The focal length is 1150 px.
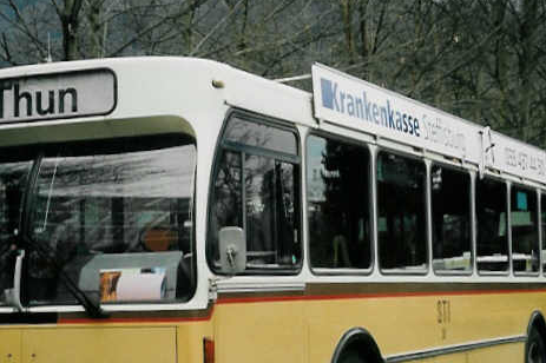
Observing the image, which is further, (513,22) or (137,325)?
(513,22)

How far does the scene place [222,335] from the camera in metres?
6.65

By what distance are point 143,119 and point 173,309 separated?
3.77 feet

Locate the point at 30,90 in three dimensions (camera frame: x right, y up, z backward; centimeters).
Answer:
(-149, 56, -707)

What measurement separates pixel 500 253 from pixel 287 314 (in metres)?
5.00

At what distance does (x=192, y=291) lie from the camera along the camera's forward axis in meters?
6.52

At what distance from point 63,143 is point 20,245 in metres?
0.68

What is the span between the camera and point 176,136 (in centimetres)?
681

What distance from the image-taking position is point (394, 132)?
929 cm

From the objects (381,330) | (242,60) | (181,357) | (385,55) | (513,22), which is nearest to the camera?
(181,357)

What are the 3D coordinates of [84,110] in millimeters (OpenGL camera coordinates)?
(-1125, 425, -6885)

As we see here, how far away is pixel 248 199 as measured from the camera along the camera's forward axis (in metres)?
7.11

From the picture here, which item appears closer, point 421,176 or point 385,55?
point 421,176

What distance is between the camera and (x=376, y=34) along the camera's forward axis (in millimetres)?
16387

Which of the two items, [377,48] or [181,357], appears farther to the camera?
[377,48]

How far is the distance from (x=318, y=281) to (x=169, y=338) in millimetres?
1661

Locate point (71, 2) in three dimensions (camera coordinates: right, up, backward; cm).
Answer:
(-178, 157, -1020)

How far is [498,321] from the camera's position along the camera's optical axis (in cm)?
1166

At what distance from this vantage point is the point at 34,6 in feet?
36.4

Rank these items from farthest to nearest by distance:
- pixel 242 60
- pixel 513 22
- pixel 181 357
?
pixel 513 22, pixel 242 60, pixel 181 357

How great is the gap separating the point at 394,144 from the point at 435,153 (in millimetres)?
1020

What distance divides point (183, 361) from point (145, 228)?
0.82 meters

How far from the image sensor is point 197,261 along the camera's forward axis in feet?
21.5
